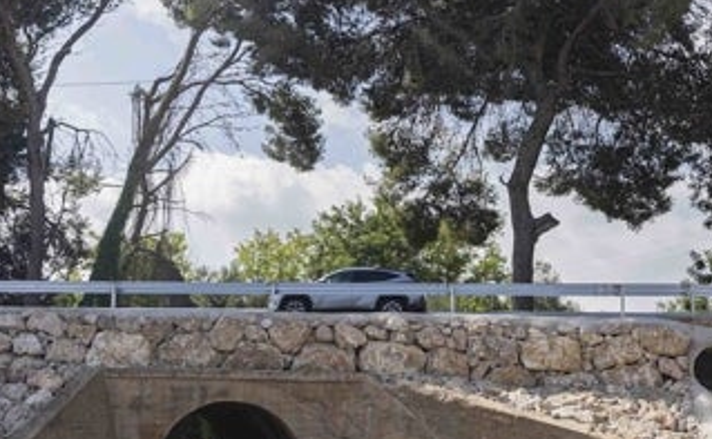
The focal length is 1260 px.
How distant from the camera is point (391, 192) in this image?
3139 centimetres

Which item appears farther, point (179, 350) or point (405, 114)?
point (405, 114)

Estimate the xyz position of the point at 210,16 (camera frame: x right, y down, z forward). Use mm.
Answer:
(-3391, -4754, 29418)

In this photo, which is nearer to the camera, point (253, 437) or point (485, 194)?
point (253, 437)

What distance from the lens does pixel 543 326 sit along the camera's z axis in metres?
19.8

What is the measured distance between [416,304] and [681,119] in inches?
340

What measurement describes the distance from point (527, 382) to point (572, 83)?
1165 cm

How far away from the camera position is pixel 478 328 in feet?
64.3

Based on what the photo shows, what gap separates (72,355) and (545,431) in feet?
22.7

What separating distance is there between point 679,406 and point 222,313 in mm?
6997

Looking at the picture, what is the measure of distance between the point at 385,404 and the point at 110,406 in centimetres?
388

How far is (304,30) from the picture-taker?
94.5 feet

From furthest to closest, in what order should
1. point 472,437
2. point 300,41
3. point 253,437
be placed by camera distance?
point 300,41
point 253,437
point 472,437

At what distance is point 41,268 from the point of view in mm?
29850

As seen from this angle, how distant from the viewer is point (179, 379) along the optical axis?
59.0 feet

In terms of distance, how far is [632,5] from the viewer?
2543 centimetres

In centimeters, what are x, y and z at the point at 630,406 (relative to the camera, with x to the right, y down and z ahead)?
(404, 276, 1851)

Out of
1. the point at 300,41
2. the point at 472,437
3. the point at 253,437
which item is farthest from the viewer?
the point at 300,41

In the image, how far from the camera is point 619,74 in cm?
2852

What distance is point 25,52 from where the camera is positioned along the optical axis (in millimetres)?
31754

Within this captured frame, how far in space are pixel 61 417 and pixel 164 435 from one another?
1490mm

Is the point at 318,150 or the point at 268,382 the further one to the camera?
the point at 318,150

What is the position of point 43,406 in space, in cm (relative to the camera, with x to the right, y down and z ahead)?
(-426, 255, 1735)
